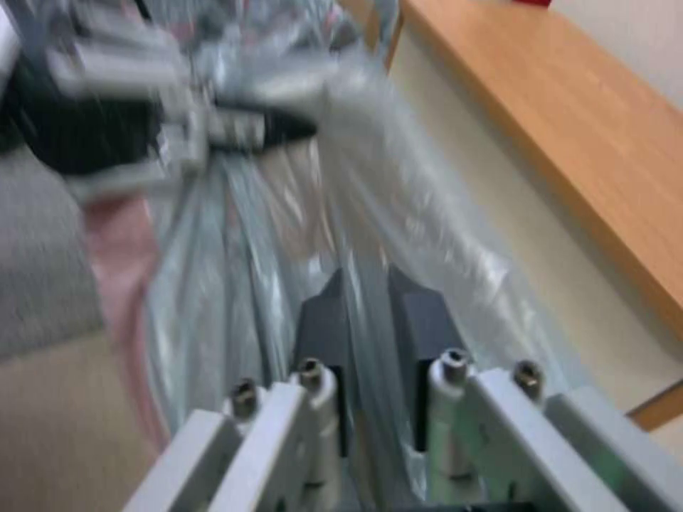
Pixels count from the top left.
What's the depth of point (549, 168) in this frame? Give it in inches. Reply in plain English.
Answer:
From the lens, point (549, 168) is about 11.5 in away.
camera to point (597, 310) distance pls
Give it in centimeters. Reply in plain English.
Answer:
The range from the camera to point (597, 310) is 28.7 cm.
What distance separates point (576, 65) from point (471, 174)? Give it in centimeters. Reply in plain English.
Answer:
Measured point to point, point (576, 65) and point (471, 174) are 20.2 cm apart.
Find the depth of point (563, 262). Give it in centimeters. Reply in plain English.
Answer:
The distance between the lens and point (563, 262) is 30.7 cm.
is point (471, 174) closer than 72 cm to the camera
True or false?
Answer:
True.
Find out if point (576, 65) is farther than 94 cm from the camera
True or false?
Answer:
False.
